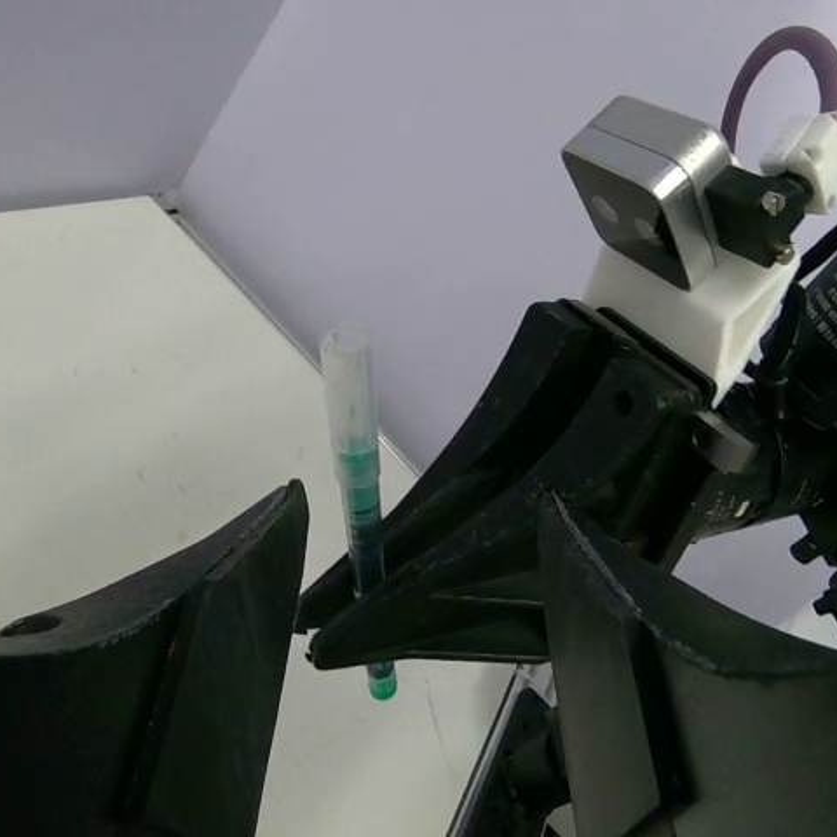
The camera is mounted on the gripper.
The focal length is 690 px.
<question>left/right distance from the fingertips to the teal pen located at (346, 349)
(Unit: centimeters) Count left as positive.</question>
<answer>1.6</answer>
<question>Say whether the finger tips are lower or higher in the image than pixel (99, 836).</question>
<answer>higher</answer>
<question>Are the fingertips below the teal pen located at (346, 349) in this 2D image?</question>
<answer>yes</answer>
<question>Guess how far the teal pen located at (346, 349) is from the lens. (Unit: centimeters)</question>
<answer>14.3</answer>
